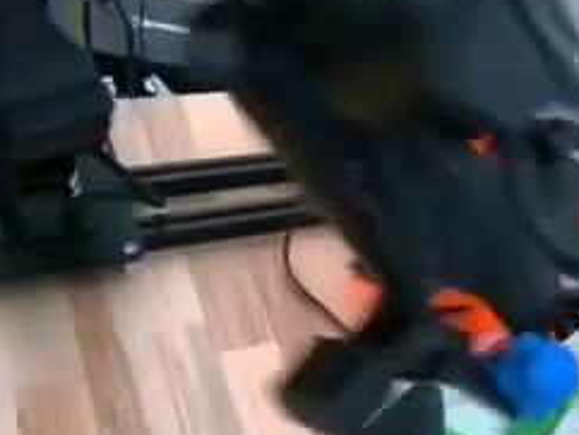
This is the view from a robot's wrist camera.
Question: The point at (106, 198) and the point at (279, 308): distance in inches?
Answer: 6 inches.

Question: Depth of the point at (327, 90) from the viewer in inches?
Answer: 10 inches.

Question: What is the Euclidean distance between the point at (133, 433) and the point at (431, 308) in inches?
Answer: 12 inches.

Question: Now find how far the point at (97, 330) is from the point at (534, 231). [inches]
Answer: 16 inches.

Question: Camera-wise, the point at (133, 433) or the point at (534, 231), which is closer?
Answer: The point at (534, 231).

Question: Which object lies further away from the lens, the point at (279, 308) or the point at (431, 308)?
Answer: The point at (279, 308).

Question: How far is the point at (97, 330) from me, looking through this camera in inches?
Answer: 23 inches.

